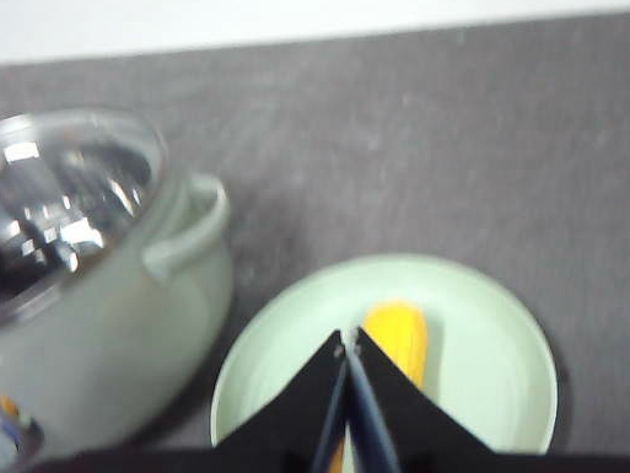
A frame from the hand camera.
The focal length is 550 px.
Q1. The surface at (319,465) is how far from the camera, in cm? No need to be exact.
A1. Around 8 centimetres.

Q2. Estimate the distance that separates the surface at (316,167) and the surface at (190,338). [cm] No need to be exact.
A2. I'd say 25 centimetres.

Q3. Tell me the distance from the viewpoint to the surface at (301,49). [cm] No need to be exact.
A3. I'd estimate 80 centimetres.

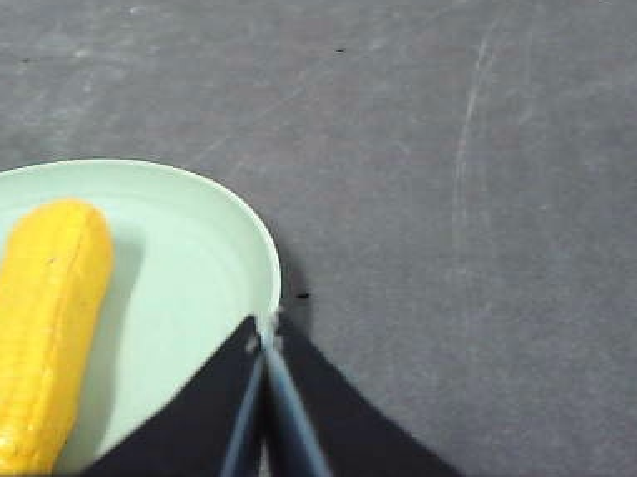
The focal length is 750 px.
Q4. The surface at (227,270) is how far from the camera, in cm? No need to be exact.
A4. Around 32 centimetres.

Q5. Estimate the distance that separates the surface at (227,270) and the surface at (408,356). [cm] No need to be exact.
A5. I'd say 8 centimetres.

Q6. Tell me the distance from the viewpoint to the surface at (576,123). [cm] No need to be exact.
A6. I'd estimate 41 centimetres.

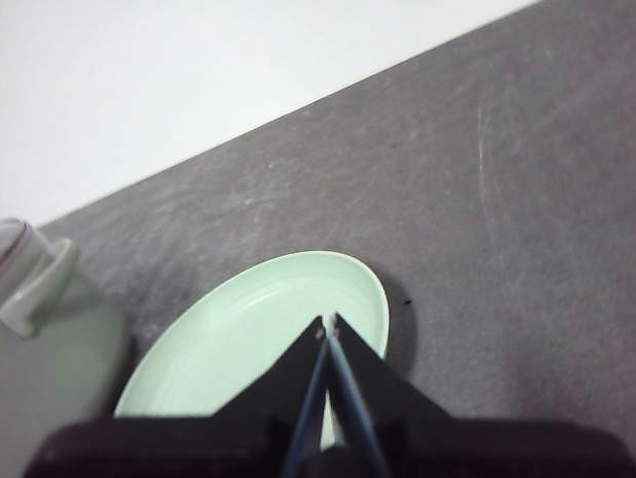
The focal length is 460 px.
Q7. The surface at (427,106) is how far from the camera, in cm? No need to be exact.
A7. Around 55 centimetres.

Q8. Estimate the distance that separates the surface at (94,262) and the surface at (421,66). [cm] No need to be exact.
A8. I'd say 54 centimetres.

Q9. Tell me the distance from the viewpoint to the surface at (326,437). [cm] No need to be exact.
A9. I'd estimate 22 centimetres.

